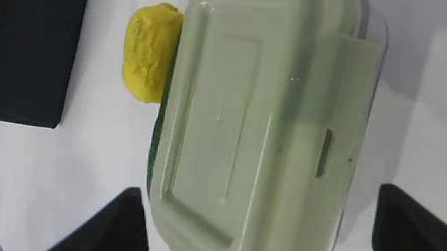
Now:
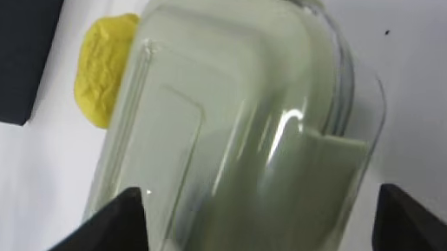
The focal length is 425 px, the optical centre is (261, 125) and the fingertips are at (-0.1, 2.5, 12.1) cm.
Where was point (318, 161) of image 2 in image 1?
[349, 56]
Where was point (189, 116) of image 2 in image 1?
[248, 51]
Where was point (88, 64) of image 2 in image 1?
[135, 48]
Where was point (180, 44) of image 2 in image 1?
out of view
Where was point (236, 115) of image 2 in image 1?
[288, 40]
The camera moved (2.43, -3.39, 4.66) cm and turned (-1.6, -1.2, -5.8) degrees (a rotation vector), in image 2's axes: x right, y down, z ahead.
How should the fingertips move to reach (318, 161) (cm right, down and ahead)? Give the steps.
In image 1: (349, 56)
Lens distortion: small
Corrected for the turn = (349, 56) rotated by (1.6, 1.2, 5.8) degrees = (366, 53)
Parallax in y = 53 - 161 = -108 px
Pixels from centre = 53 - 125 = -72 px
Depth = (focal length * move down - pixels from centre * move ahead) / parallax = (425 * (-3.39) - (-72) * 4.66) / (-108) = (-1440.75 - (-335.52)) / (-108) = -1105.23 / (-108) = 10.2 cm
Right of the camera = (x - centre x) * depth / focal length = (318 - 261) * 10.2 / 425 = 1.4 cm
Down from the camera = (y - centre y) * depth / focal length = (161 - 125) * 10.2 / 425 = 0.9 cm
From the fingertips = (right, down, depth) - fingertips = (1.4, 0.9, 10.2) - (-0.1, 2.5, 12.1) = (1.5, -1.6, -1.9) cm
Would the fingertips close on that exact spot? no
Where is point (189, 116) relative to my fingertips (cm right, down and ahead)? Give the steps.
In image 1: (248, 51)
Lens distortion: small
Corrected for the turn = (248, 51) rotated by (1.6, 1.2, 5.8) degrees = (265, 38)
Parallax in y = 38 - 116 = -78 px
Pixels from centre = 38 - 125 = -87 px
Depth = (focal length * move down - pixels from centre * move ahead) / parallax = (425 * (-3.39) - (-87) * 4.66) / (-78) = (-1440.75 - (-405.42)) / (-78) = -1035.33 / (-78) = 13.3 cm
Right of the camera = (x - centre x) * depth / focal length = (189 - 261) * 13.3 / 425 = -2.3 cm
Down from the camera = (y - centre y) * depth / focal length = (116 - 125) * 13.3 / 425 = -0.3 cm
From the fingertips = (right, down, depth) - fingertips = (-2.3, -0.3, 13.3) - (-0.1, 2.5, 12.1) = (-2.2, -2.8, 1.2) cm
Would the fingertips close on that exact spot? no
